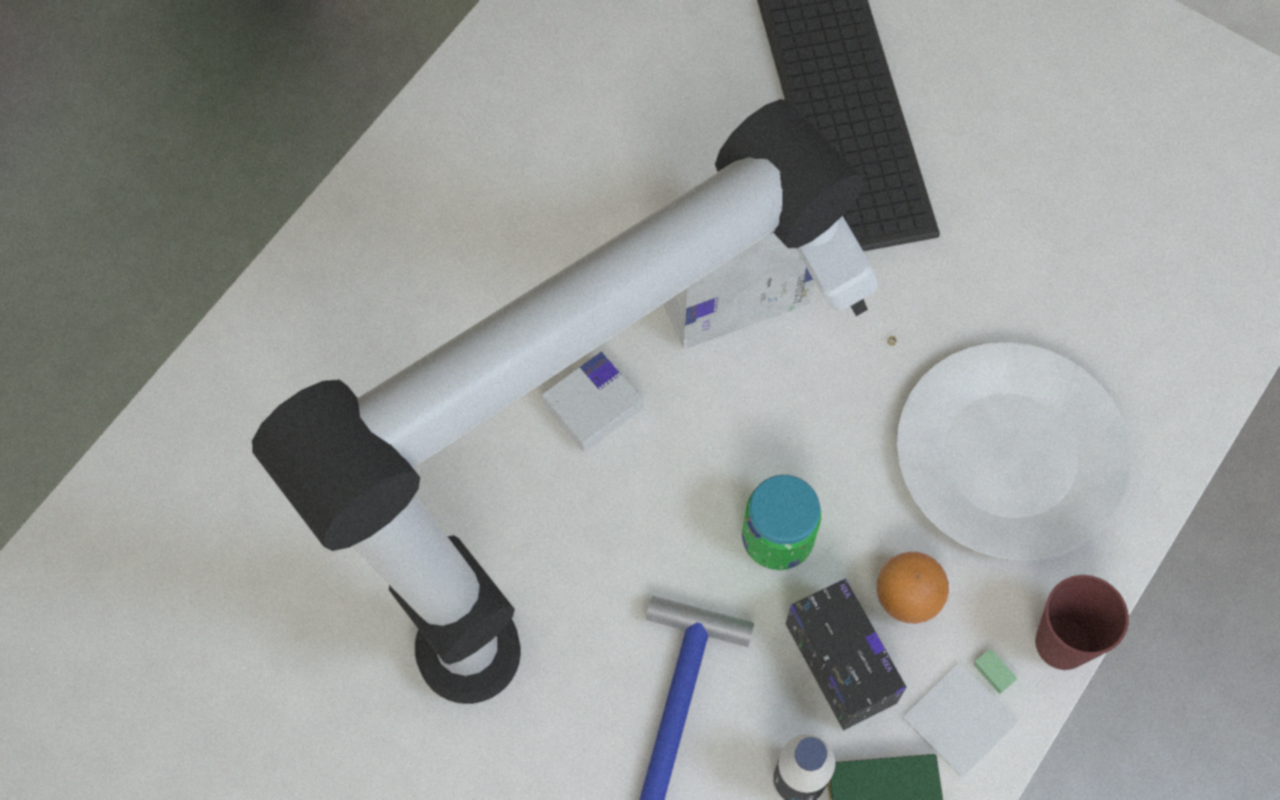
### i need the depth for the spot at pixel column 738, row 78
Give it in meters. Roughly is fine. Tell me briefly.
The camera is 2.1 m from the spot at pixel column 738, row 78.

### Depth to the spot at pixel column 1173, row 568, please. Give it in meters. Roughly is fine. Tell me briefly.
Close to 2.7 m.

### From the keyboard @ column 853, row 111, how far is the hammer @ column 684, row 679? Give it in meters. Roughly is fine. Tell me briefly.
Estimated: 0.7 m.

